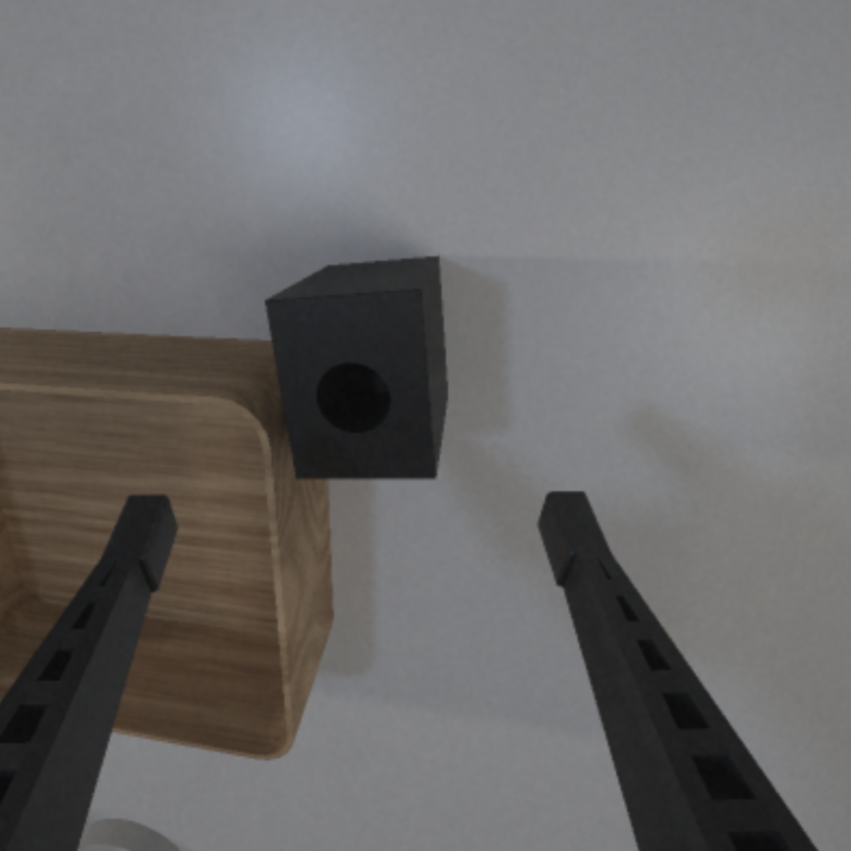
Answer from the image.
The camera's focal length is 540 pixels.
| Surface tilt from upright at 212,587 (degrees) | 90 degrees |
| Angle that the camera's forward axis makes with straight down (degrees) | 25 degrees |
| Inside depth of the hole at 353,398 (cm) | 3.5cm |
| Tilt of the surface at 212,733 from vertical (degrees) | 1 degree |
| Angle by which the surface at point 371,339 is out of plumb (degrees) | 90 degrees |
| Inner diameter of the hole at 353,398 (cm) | 2.4cm |
